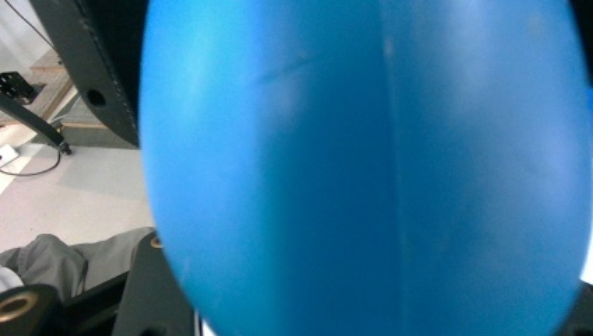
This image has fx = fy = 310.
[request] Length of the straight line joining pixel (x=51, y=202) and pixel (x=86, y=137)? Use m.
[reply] 0.34
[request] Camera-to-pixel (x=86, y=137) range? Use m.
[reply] 1.40
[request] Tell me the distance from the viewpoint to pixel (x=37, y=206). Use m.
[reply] 1.19
